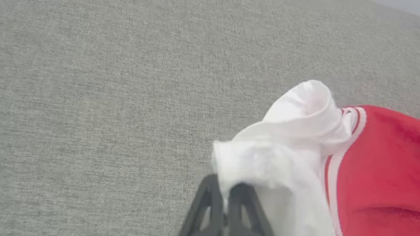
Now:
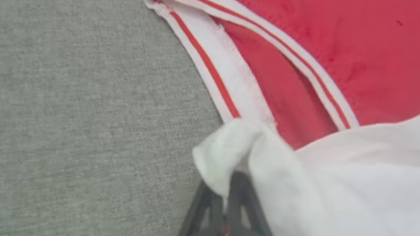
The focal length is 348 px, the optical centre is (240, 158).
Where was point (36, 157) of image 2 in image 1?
[72, 73]
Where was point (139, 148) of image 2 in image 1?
[135, 86]
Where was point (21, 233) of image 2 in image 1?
[51, 107]
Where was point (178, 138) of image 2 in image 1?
[161, 88]
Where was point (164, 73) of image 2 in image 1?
[165, 52]
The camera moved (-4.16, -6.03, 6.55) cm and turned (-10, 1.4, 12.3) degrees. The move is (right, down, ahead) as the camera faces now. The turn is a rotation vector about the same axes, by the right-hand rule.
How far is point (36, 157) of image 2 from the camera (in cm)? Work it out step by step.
Match in image 1: (72, 73)
Lens distortion: small
With the camera's turn undone = (72, 73) rotated by (10, -1.4, -12.3) degrees = (30, 46)
Shift in y = 46 - 157 = -111 px
Pixels from centre = 46 - 158 = -112 px
Depth = (focal length * move down - pixels from centre * move ahead) / shift = (348 * (-6.03) - (-112) * 6.55) / (-111) = (-2098.44 - (-733.6)) / (-111) = -1364.84 / (-111) = 12.3 cm
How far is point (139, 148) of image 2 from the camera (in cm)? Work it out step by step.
Match in image 1: (135, 86)
Lens distortion: small
With the camera's turn undone = (135, 86) rotated by (10, -1.4, -12.3) degrees = (100, 46)
Shift in y = 46 - 148 = -102 px
Pixels from centre = 46 - 158 = -112 px
Depth = (focal length * move down - pixels from centre * move ahead) / shift = (348 * (-6.03) - (-112) * 6.55) / (-102) = (-2098.44 - (-733.6)) / (-102) = -1364.84 / (-102) = 13.4 cm
